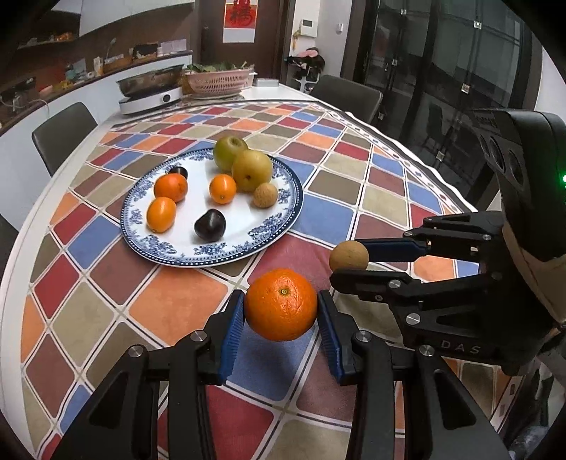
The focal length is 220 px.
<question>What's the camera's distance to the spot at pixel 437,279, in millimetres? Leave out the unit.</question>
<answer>194</answer>
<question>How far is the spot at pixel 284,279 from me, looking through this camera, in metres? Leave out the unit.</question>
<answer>0.109</answer>
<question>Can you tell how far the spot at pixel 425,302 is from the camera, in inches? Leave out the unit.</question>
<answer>3.5</answer>
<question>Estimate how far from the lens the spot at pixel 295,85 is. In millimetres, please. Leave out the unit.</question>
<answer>1772</answer>
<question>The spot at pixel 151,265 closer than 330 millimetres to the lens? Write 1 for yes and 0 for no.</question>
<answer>1</answer>
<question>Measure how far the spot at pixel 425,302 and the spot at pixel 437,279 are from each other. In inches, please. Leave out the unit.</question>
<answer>5.8</answer>
